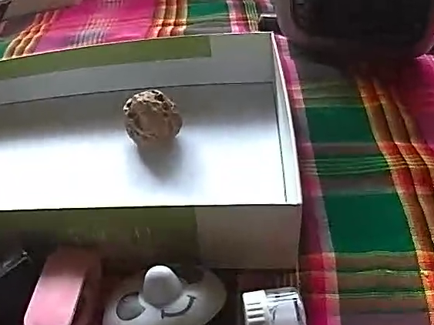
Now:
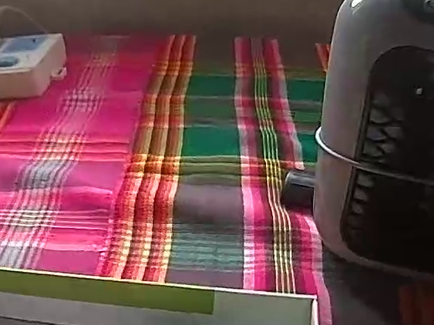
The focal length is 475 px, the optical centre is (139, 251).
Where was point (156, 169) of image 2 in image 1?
[170, 23]
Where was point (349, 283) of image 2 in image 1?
[310, 59]
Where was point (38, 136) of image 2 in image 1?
[81, 22]
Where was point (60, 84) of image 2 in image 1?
out of view
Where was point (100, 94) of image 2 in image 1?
out of view
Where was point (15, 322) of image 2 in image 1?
[83, 95]
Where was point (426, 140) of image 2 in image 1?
out of view
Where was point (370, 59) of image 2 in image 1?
out of view
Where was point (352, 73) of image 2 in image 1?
out of view
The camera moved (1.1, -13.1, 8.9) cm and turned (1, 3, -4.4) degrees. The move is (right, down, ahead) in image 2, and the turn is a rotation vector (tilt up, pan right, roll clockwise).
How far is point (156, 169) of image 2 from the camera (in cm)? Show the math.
Same point in image 1: (170, 23)
Lens distortion: too large to triangulate
Depth by eye ≈ 27.6 cm
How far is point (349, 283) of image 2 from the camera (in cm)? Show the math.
Same point in image 1: (310, 59)
Lens distortion: too large to triangulate
Depth by eye ≈ 20.7 cm
